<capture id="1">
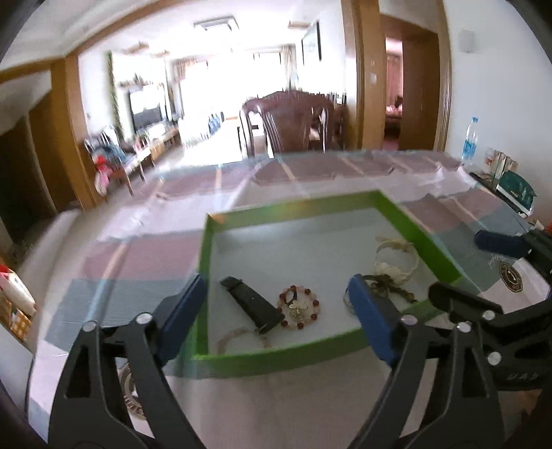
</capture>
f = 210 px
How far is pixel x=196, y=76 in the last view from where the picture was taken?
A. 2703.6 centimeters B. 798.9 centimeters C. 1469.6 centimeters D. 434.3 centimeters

D. 434.3 centimeters

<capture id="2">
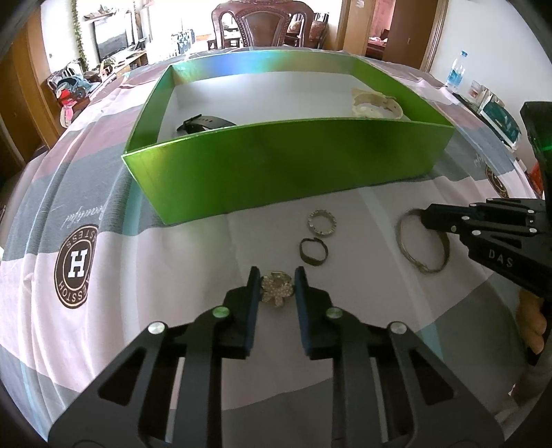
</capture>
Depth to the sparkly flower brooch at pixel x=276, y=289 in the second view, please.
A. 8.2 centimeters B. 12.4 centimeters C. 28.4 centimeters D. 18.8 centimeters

B. 12.4 centimeters

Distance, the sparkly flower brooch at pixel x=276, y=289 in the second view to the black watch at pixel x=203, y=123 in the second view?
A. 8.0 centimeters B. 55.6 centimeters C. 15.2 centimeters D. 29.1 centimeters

C. 15.2 centimeters

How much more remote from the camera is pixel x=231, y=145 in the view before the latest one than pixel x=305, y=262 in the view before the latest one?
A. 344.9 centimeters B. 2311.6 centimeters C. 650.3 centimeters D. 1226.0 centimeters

A. 344.9 centimeters

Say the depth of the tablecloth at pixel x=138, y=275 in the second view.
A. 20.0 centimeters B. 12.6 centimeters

B. 12.6 centimeters

